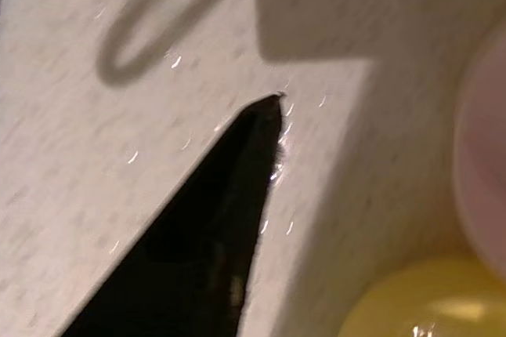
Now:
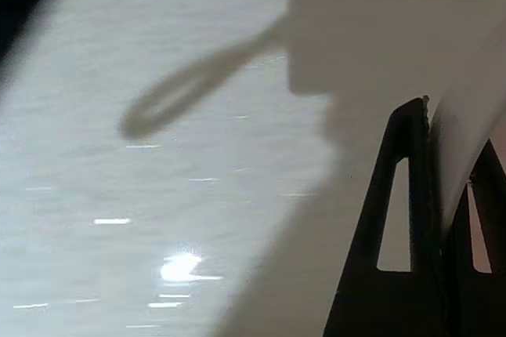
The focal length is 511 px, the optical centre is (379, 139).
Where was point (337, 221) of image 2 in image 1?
[465, 2]
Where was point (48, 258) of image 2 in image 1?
[128, 93]
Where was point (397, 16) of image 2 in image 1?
out of view
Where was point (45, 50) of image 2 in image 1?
out of view
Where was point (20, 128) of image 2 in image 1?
out of view
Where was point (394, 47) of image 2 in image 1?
out of view
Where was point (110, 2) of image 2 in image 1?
out of view
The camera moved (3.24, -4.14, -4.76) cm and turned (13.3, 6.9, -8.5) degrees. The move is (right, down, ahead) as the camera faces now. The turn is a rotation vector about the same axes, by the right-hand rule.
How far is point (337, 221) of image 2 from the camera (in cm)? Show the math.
In image 1: (465, 2)
Lens distortion: small
With the camera's turn undone = (465, 2) rotated by (-13.3, -6.9, 8.5) degrees = (411, 133)
Shift in y = 133 - 221 = -88 px
Pixels from centre = 133 - 139 = -6 px
Depth = (focal length * move down - pixels from centre * move ahead) / shift = (511 * (-4.14) - (-6) * (-4.76)) / (-88) = (-2115.54 - 28.56) / (-88) = -2144.1 / (-88) = 24.4 cm
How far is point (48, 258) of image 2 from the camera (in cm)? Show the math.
In image 1: (128, 93)
Lens distortion: small
With the camera's turn undone = (128, 93) rotated by (-13.3, -6.9, 8.5) degrees = (49, 169)
Shift in y = 169 - 258 = -89 px
Pixels from centre = 169 - 139 = 30 px
Depth = (focal length * move down - pixels from centre * move ahead) / shift = (511 * (-4.14) - 30 * (-4.76)) / (-89) = (-2115.54 - (-142.8)) / (-89) = -1972.74 / (-89) = 22.2 cm
